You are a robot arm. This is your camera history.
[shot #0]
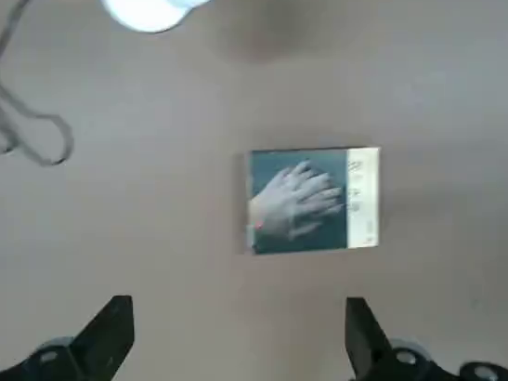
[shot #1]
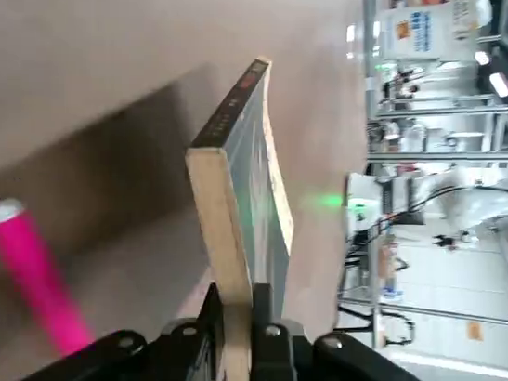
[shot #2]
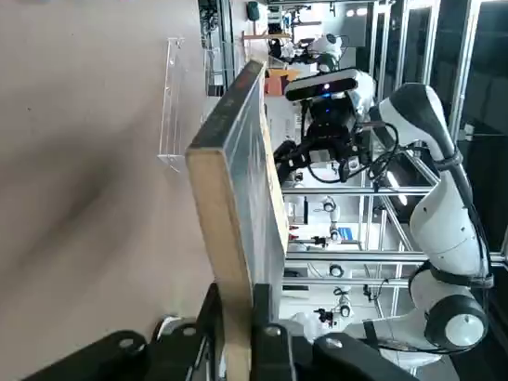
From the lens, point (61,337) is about 506 mm away.
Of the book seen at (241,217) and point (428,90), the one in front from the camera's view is the book seen at (241,217).
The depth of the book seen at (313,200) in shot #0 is 576 mm.
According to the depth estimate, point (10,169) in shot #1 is 171 mm from the camera.
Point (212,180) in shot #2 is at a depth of 104 mm.
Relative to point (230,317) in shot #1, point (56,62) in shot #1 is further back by 59 mm.
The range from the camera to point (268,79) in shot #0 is 568 mm.
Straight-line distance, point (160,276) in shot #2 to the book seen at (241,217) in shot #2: 807 mm.
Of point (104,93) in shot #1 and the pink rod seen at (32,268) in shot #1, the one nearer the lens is the pink rod seen at (32,268) in shot #1.
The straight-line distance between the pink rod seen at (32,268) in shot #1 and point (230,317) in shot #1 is 110 mm.
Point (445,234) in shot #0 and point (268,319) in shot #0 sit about 341 mm from each other.
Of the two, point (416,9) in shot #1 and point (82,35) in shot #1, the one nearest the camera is point (82,35) in shot #1.
